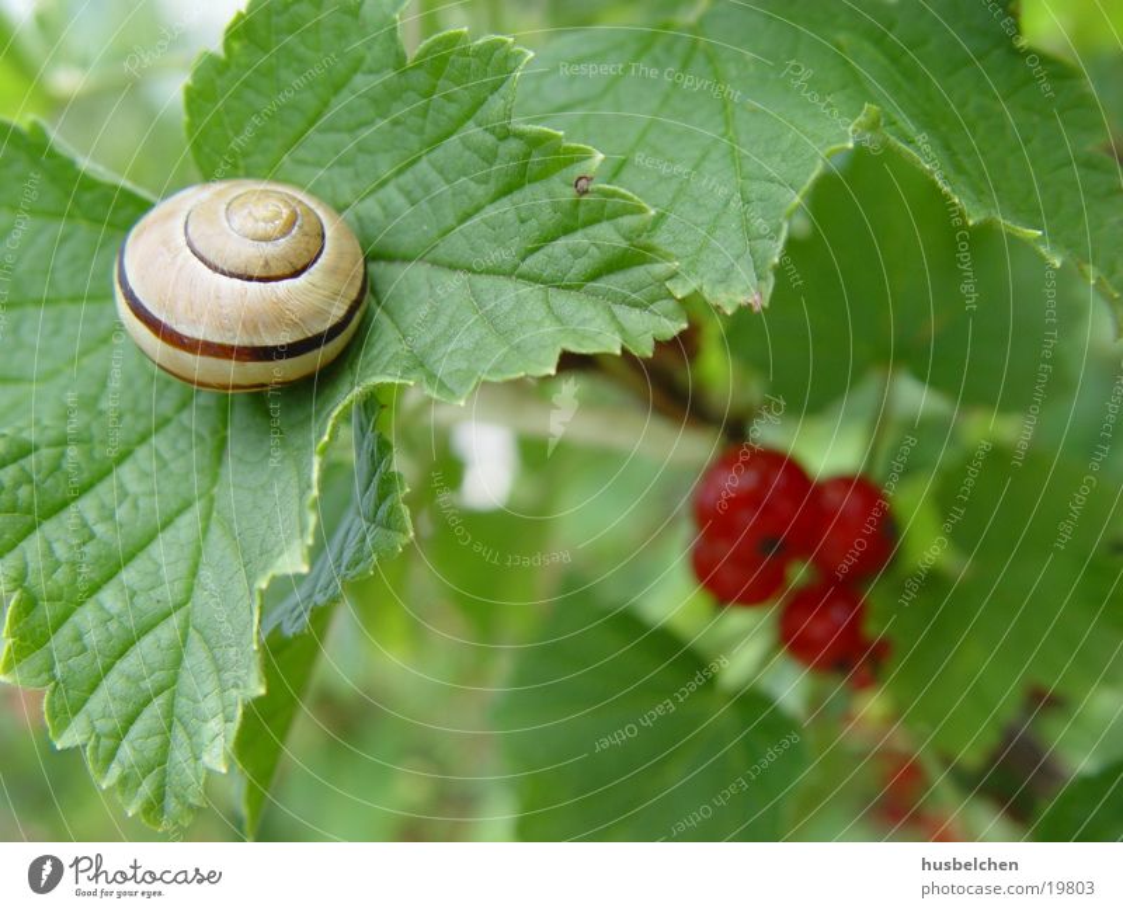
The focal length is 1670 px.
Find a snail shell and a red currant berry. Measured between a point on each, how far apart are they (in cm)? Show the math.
Snail shell: at (242, 284), depth ≈ 11.5 cm
Red currant berry: at (757, 499), depth ≈ 14.4 cm
Offset in the image plane ≈ 4.2 cm
Depth offset = 14.4 - 11.5 = 2.9 cm
Distance = √(offset in the image plane² + depth offset²) = √(4.2² + 2.9²) = 5.1 cm
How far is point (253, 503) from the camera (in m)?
0.116
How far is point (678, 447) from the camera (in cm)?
15.7
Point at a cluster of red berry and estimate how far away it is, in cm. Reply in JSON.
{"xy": [786, 534], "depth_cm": 14.5}
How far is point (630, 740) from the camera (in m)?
0.152
